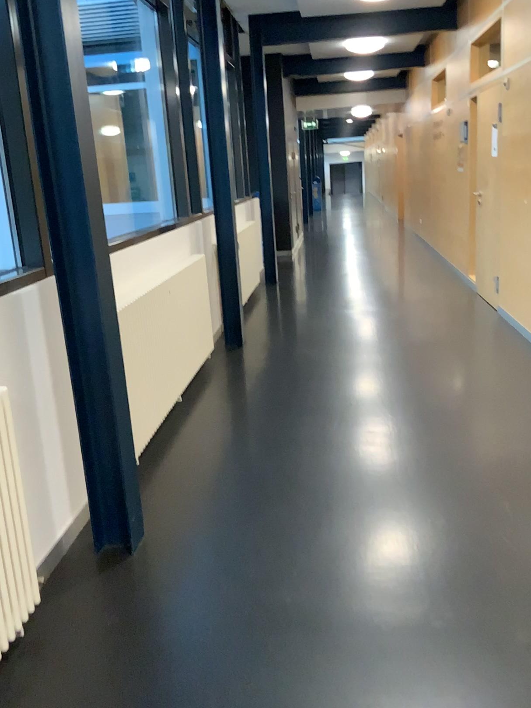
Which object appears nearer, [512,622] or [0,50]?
[512,622]

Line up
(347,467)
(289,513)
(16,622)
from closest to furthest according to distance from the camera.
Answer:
1. (16,622)
2. (289,513)
3. (347,467)

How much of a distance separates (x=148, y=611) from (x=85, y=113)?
1.71 m

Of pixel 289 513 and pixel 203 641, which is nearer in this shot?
pixel 203 641

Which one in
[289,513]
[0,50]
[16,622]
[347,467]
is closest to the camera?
[16,622]

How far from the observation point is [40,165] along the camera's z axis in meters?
2.54

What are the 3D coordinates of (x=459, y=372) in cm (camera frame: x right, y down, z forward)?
(131, 13, 470)

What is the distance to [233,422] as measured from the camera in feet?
13.4

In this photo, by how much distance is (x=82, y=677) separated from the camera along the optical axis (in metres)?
2.07

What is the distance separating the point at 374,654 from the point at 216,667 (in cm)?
47

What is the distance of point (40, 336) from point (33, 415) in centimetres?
30

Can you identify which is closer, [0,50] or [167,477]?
[0,50]

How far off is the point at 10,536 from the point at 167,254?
240cm

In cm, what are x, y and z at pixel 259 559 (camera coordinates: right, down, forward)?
(-2, 78, 265)

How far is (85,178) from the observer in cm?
242

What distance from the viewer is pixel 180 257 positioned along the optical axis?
4.44 m

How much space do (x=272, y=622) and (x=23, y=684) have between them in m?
0.77

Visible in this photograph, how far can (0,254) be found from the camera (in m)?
2.71

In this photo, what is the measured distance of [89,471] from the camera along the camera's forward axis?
274cm

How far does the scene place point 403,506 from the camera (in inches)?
117

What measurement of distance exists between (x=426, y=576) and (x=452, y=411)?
5.55ft

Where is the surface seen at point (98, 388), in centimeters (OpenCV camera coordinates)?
(-63, 13, 262)

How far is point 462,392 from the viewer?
433cm
